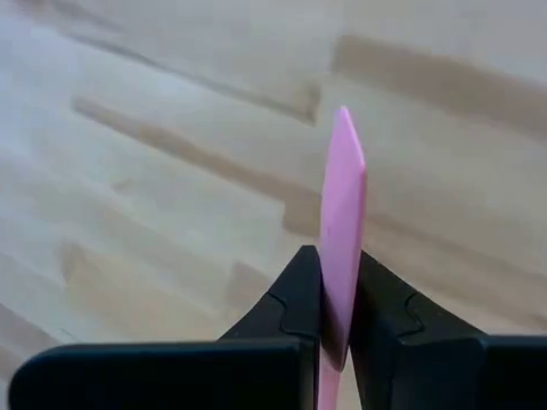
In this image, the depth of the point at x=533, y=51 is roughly 13.5 centimeters.
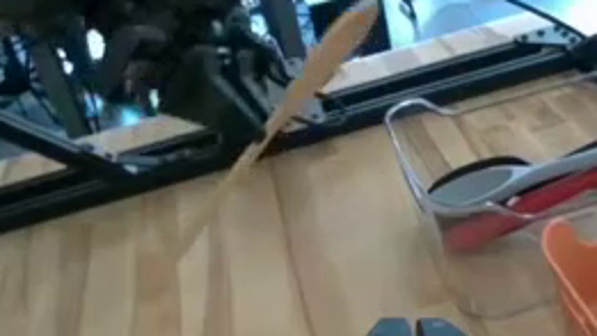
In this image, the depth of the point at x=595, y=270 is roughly 46.2 centimeters.
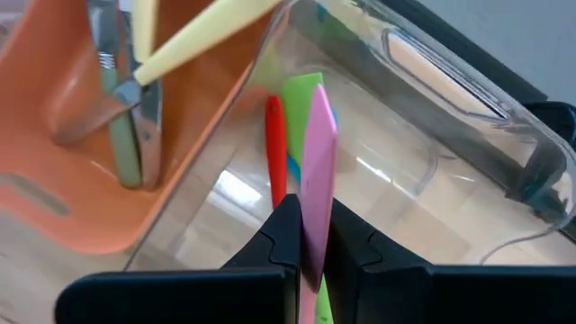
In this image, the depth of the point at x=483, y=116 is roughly 22.2 centimeters.
